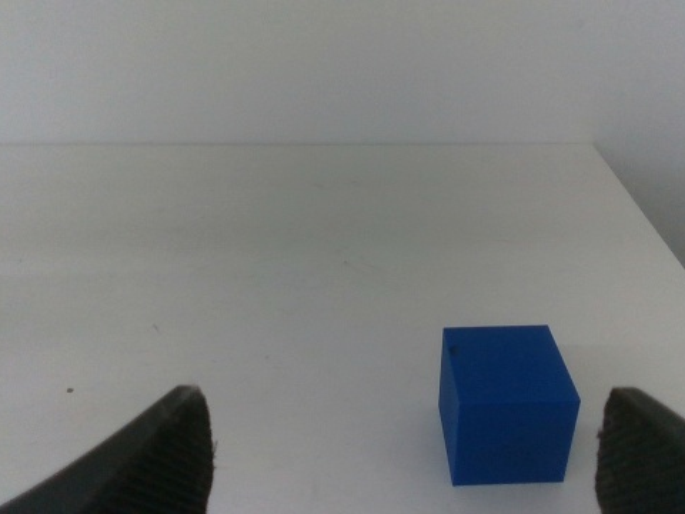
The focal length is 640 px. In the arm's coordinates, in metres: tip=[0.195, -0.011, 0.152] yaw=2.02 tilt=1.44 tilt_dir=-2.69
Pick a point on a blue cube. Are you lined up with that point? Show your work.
Blue cube: pixel (508, 404)
Going straight down, the gripper lands: below the image
Gap right in the image ≈ 0.047 m
Gap up in the image ≈ 0.112 m
Image right, in the arm's axes = (cos(yaw), sin(yaw)) = (cos(2.02), sin(2.02)) = (-0.434, 0.901)
Image up, in the arm's axes = (-sin(yaw), cos(yaw)) = (-0.901, -0.434)
Move = gap right × image right + gap up × image up = 0.047 × (-0.434, 0.901) + 0.112 × (-0.901, -0.434) = (-0.121, -0.006) m
Goal = tip + move = (0.195, -0.011) + (-0.121, -0.006) = (0.074, -0.017) m
Length of the move = √((-0.121)² + (-0.006)²) = 0.121 m
Lined up (within 0.02 m)? 0.121 ≥ 0.02, so no
